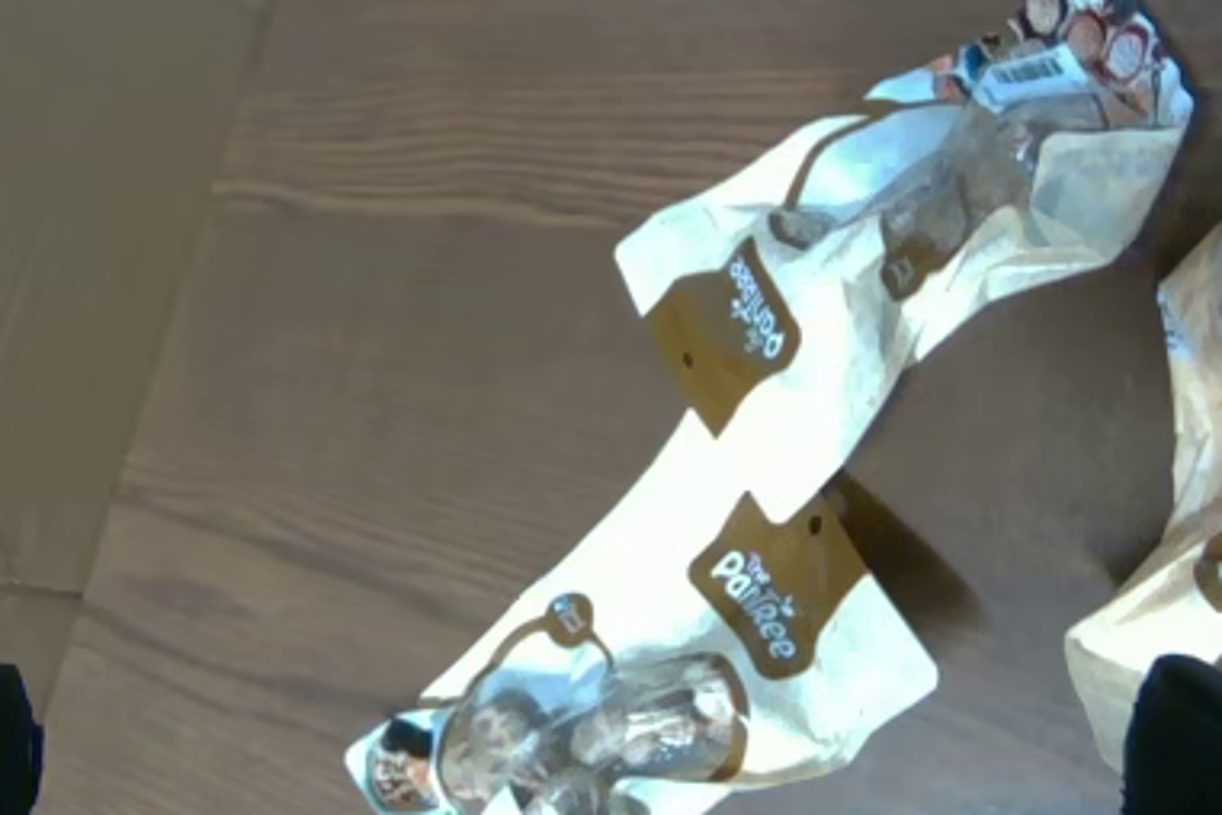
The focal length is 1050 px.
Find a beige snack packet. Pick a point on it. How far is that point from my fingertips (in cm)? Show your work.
Where the fingertips would meet: pixel (516, 727), depth ≈ 9.5 cm
Beige snack packet: pixel (963, 194), depth ≈ 38.5 cm
Ahead = object depth − fingertip depth = 38.5 − 9.5 = 29.0 cm
Right of the fingertips ≈ 16.2 cm
Down from the fingertips ≈ -9.4 cm
Distance = √(ahead² + right² + down²) = √(29.0² + 16.2² + (-9.4)²) = 34.5 cm
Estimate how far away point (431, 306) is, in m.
0.537
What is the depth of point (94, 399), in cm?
60.6
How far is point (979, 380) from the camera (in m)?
0.393
